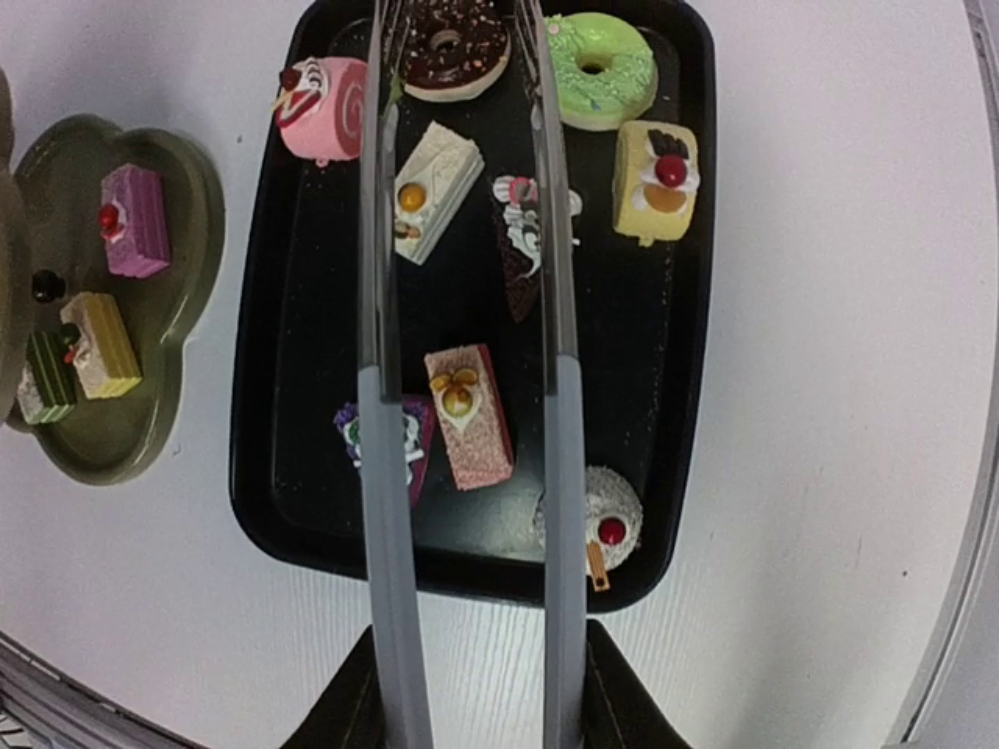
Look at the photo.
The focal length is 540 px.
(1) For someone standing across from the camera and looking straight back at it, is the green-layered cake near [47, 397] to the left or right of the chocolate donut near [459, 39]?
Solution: Right
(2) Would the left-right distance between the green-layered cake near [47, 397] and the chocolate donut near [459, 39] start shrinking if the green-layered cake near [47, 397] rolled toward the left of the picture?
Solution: No
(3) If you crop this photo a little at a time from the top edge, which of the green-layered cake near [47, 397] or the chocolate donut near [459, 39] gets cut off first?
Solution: The chocolate donut
